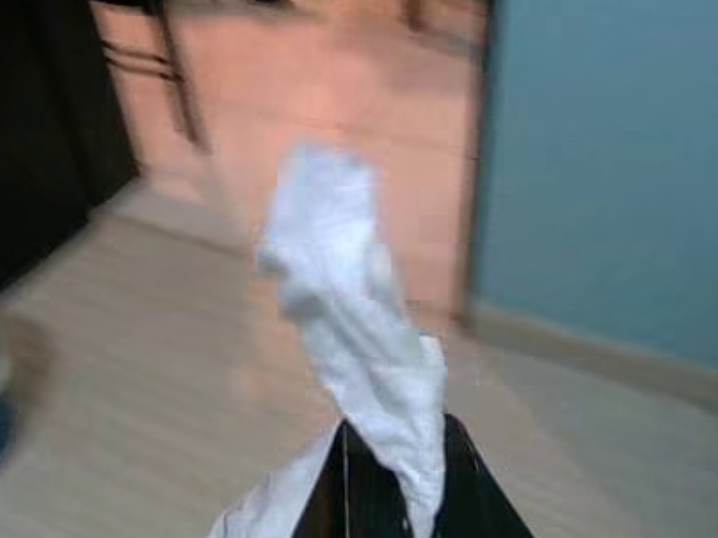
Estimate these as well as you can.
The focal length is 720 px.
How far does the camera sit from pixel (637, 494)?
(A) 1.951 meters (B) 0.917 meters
B
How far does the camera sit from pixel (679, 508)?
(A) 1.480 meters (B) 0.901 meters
B
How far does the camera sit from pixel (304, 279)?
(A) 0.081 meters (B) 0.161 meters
A
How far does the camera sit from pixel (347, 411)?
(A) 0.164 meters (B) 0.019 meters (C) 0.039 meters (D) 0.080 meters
D
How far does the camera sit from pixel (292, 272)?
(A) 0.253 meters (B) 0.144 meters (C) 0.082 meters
C
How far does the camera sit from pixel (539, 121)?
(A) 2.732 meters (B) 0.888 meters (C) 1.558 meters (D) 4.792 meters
B
